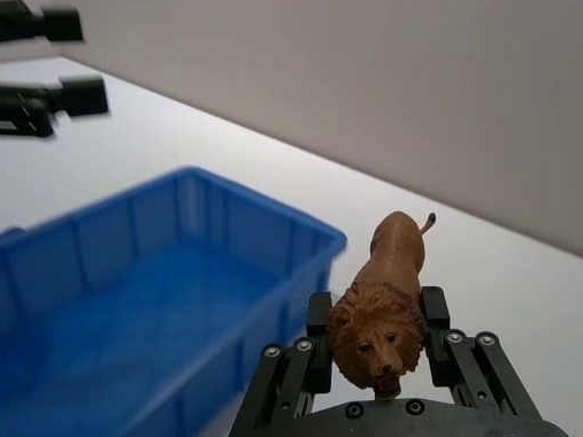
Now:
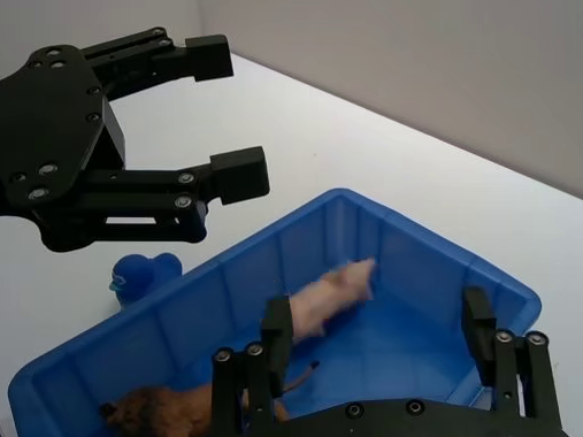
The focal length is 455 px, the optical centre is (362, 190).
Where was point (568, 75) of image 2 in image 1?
[386, 88]
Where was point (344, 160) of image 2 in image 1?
[202, 159]
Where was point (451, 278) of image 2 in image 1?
[282, 232]
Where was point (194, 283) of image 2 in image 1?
[46, 234]
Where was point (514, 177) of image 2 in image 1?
[351, 174]
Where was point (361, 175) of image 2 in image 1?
[217, 171]
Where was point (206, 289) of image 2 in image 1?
[58, 241]
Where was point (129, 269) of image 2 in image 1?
out of view
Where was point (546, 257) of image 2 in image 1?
[370, 229]
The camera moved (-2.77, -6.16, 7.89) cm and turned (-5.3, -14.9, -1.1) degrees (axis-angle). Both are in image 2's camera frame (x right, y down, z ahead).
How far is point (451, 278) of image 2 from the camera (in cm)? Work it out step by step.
Match in image 1: (282, 232)
Lens distortion: small
With the camera's turn undone = (282, 232) rotated by (5.3, 14.9, 1.1) degrees = (401, 189)
Shift in y = 189 - 278 = -89 px
Pixels from centre = 189 - 190 = -1 px
Depth = (focal length * move down - pixels from centre * move ahead) / shift = (455 * (-6.16) - (-1) * 7.89) / (-89) = (-2802.8 - (-7.89)) / (-89) = -2794.91 / (-89) = 31.4 cm
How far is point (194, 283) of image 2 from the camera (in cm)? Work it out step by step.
Match in image 1: (46, 234)
Lens distortion: small
With the camera's turn undone = (46, 234) rotated by (5.3, 14.9, 1.1) degrees = (198, 184)
Shift in y = 184 - 283 = -99 px
Pixels from centre = 184 - 190 = -6 px
Depth = (focal length * move down - pixels from centre * move ahead) / shift = (455 * (-6.16) - (-6) * 7.89) / (-99) = (-2802.8 - (-47.34)) / (-99) = -2755.46 / (-99) = 27.8 cm
